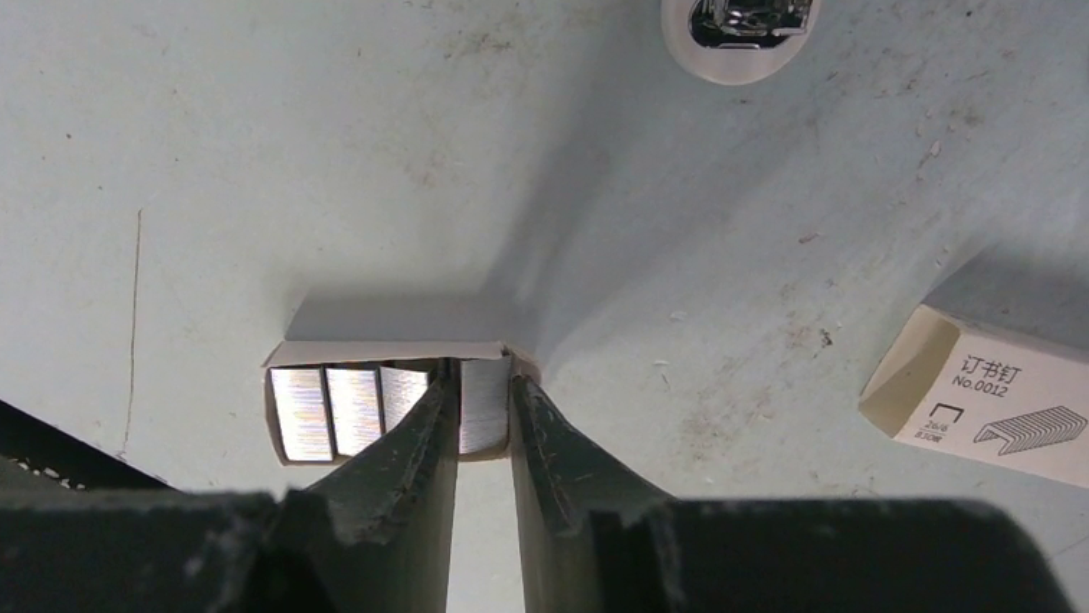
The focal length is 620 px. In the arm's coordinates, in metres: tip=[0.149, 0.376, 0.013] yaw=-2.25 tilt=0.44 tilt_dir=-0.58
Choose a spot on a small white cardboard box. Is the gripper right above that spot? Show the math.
Small white cardboard box: at (976, 392)
Spot straight below the gripper: (481, 388)
Offset right in the picture: about 0.111 m
Offset up in the picture: about 0.004 m
Picture right, in the arm's axes = (cos(yaw), sin(yaw)) = (cos(-2.25), sin(-2.25)) = (-0.628, -0.778)
Picture up, in the arm's axes = (-sin(yaw), cos(yaw)) = (0.778, -0.628)
Move = offset right * picture right + offset up * picture up = 0.111 * (-0.628, -0.778) + 0.004 * (0.778, -0.628) = (-0.067, -0.089) m
Target = tip + move = (0.149, 0.376) + (-0.067, -0.089) = (0.082, 0.287) m
Length of the move = sqrt((-0.067)^2 + (-0.089)^2) = 0.111 m
Lined up (within 0.02 m)? 0.111 >= 0.02, so no
